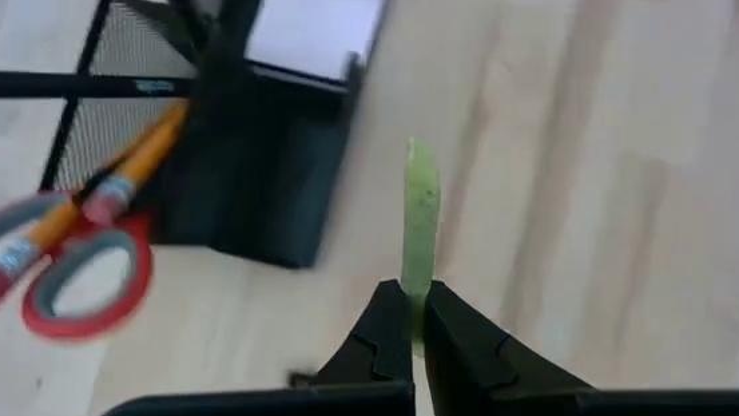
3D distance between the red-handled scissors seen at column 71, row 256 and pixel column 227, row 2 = 20.5 centimeters
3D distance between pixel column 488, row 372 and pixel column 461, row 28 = 26.3 centimeters
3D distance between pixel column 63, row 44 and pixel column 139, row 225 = 21.3 centimeters
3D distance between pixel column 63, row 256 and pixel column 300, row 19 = 20.2 centimeters
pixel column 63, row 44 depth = 30.2 centimeters
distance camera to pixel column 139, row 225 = 17.2 centimeters
